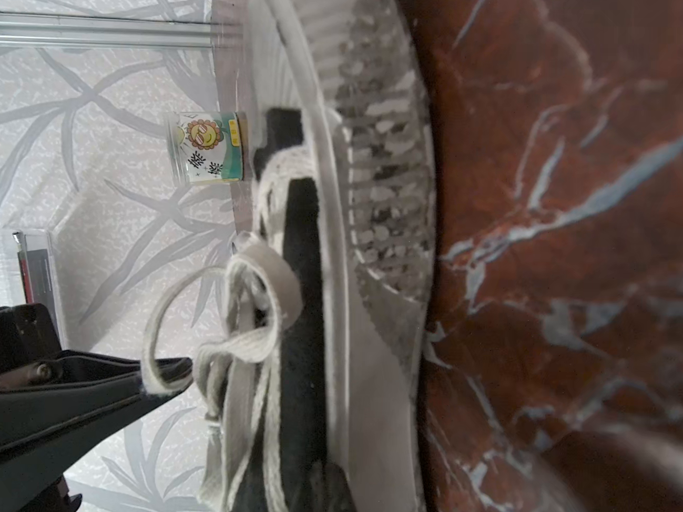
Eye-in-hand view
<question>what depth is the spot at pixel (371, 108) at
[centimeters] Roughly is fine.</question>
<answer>Measured from the camera, the spot at pixel (371, 108) is 9 cm away.</answer>
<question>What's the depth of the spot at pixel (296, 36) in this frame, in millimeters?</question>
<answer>Along the camera's viewing axis, the spot at pixel (296, 36) is 88 mm out.</answer>
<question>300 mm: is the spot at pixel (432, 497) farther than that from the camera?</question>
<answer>No</answer>
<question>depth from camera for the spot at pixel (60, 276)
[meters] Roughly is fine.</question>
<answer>Seen from the camera, the spot at pixel (60, 276) lies at a depth of 0.62 m.</answer>
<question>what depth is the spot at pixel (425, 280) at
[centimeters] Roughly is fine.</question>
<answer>The spot at pixel (425, 280) appears at a camera distance of 10 cm.</answer>
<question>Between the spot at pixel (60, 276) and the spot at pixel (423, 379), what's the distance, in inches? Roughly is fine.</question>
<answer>As the crow flies, the spot at pixel (60, 276) to the spot at pixel (423, 379) is 29 in.</answer>
